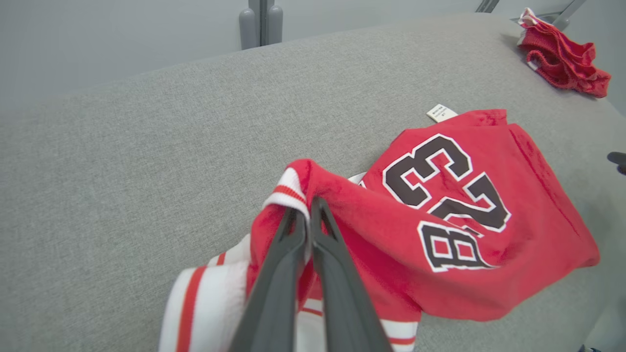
Q1. What is the true 3D distance from the surface at [59, 308] to the surface at [404, 243]?
A: 71 cm
B: 41 cm
C: 23 cm
A1. C: 23 cm

Q2. Compute the depth difference, the surface at [59, 308] minus the surface at [390, 211].
A: 2 cm
B: 8 cm
C: 3 cm
A2. C: 3 cm

Q3. What is the distance between the camera and the surface at [498, 212]?
A: 19 cm
B: 28 cm
C: 10 cm
D: 14 cm
A3. A: 19 cm

